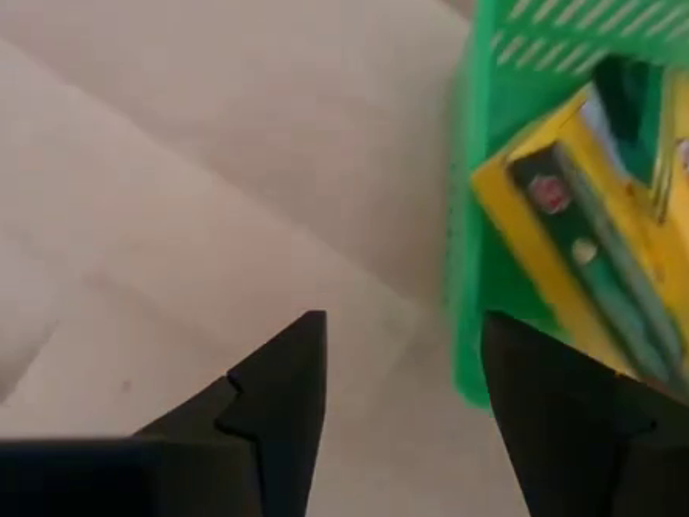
Operator: Guess how far the spot at (x=61, y=28) is from the lens.
A: 1.7cm B: 3.5cm C: 7.5cm D: 15.9cm
Robot: D: 15.9cm
Operator: depth from camera for the spot at (x=579, y=291)
A: 18.0cm B: 51.8cm C: 30.6cm D: 10.6cm
Robot: D: 10.6cm
Operator: Depth reading at the spot at (x=70, y=307)?
A: 29.1cm B: 16.2cm
Robot: B: 16.2cm
Operator: Find the distance between the spot at (x=51, y=178) and the camera.
A: 16.0cm B: 8.8cm C: 29.0cm D: 4.9cm
Robot: A: 16.0cm
Operator: How far does the camera sit from the spot at (x=307, y=118)?
A: 34.8cm B: 24.2cm C: 16.8cm
Robot: C: 16.8cm
Operator: What's the distance from my viewpoint to the spot at (x=313, y=197)?
A: 43.0cm B: 16.9cm C: 27.0cm
Robot: B: 16.9cm
